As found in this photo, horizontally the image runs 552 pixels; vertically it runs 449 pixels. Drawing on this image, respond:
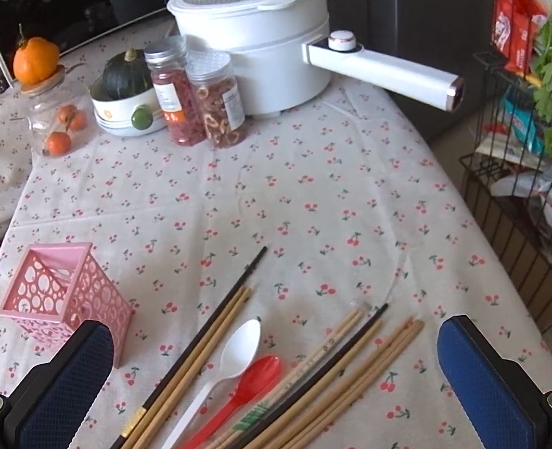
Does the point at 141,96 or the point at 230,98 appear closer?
the point at 230,98

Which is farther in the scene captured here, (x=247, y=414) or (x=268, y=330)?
(x=268, y=330)

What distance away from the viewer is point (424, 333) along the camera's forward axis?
0.989 ft

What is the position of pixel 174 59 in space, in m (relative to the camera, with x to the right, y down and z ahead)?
(-0.129, -0.206, 0.439)

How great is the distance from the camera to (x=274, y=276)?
0.37 metres

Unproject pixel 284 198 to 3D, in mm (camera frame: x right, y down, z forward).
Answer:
(10, -30, 441)

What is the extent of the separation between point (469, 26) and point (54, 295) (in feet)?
3.15

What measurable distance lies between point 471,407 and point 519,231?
49.5 cm

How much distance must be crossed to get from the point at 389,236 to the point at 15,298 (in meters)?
0.36

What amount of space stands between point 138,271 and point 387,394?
277 millimetres

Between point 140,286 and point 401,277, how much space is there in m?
0.26

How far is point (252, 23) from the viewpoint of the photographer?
0.42 metres

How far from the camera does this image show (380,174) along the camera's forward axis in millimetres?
443

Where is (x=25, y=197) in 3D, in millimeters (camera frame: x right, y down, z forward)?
(-390, -37, 506)

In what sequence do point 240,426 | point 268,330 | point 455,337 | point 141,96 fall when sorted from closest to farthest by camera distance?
1. point 455,337
2. point 240,426
3. point 268,330
4. point 141,96

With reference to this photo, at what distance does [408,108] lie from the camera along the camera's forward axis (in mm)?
763

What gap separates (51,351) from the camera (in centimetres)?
33.4

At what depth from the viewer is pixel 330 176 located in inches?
17.80

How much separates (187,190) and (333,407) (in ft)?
1.02

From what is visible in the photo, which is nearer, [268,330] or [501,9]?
[268,330]

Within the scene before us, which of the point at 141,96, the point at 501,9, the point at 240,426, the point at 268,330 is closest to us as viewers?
the point at 240,426

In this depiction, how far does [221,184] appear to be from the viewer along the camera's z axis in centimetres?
46.8

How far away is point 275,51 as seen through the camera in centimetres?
46.3
